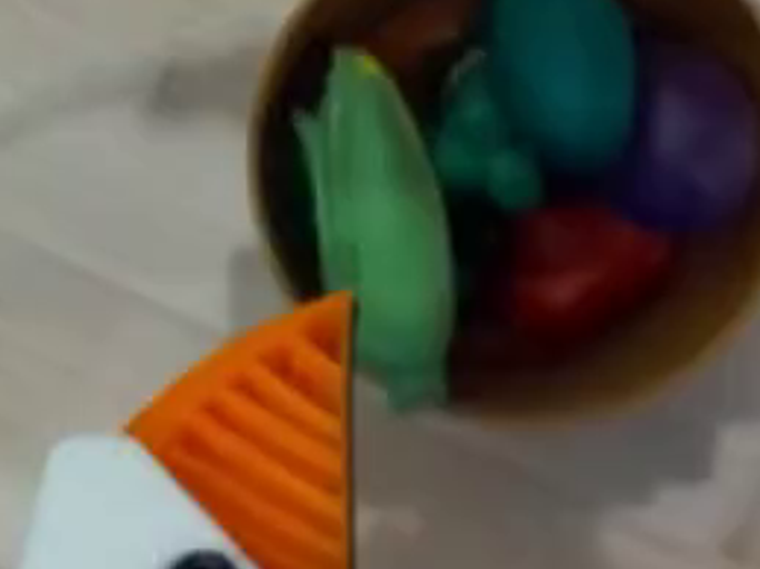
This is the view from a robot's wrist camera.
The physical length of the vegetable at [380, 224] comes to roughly 4.1 in.
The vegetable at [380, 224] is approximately 1.4 in in width.
